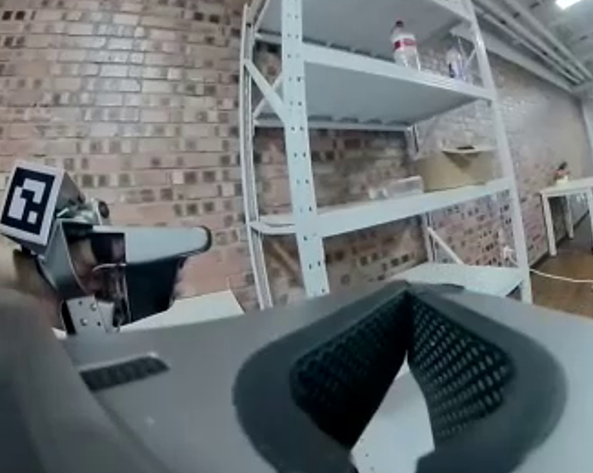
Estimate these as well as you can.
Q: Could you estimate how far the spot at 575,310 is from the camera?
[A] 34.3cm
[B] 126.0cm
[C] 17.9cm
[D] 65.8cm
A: [B] 126.0cm
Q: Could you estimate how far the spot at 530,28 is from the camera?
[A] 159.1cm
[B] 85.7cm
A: [A] 159.1cm
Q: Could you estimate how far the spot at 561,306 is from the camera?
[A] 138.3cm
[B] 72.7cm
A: [A] 138.3cm
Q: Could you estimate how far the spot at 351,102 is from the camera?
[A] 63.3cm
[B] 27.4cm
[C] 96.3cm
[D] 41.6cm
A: [C] 96.3cm
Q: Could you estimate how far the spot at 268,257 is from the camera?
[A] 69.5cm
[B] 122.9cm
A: [B] 122.9cm
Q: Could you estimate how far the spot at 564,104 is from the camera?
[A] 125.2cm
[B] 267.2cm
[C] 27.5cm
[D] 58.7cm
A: [B] 267.2cm
